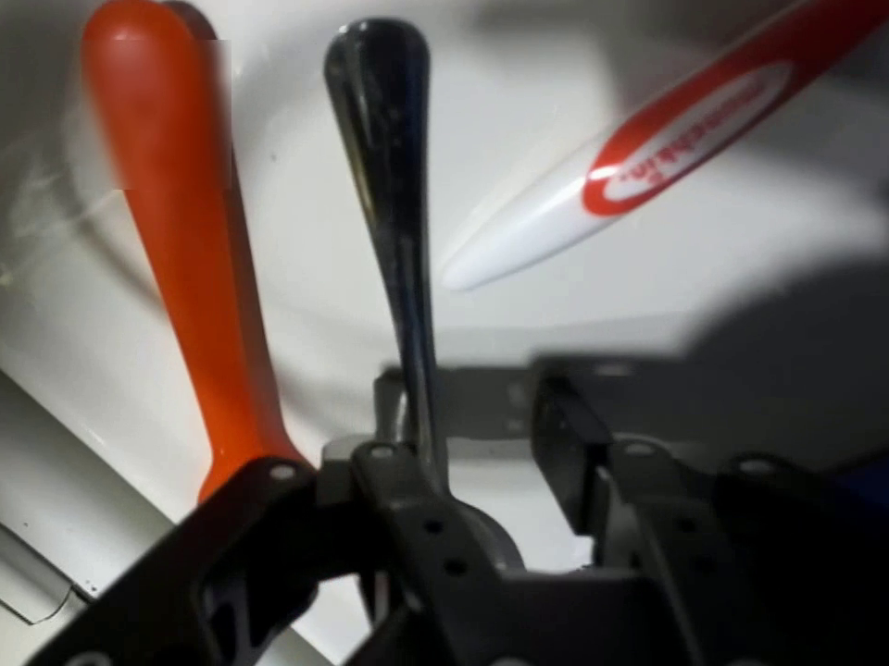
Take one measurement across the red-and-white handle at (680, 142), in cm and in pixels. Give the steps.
True size ≈ 1.5 cm
Opposite edges: (651, 100), (697, 167)
Size in the image = √((697 − 651)² + (167 − 100)²) = 81 px
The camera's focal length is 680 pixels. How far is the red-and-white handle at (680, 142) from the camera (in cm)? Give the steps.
Depth = focal length × true size / size in the image = 680 × 1.5 / 81 = 12.6 cm
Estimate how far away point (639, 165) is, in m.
0.127
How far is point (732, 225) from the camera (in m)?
0.146
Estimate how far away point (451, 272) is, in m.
0.154
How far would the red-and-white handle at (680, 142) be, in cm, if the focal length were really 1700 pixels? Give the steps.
Depth = focal length × true size / size in the image = 1700 × 1.5 / 81 = 31.5 cm
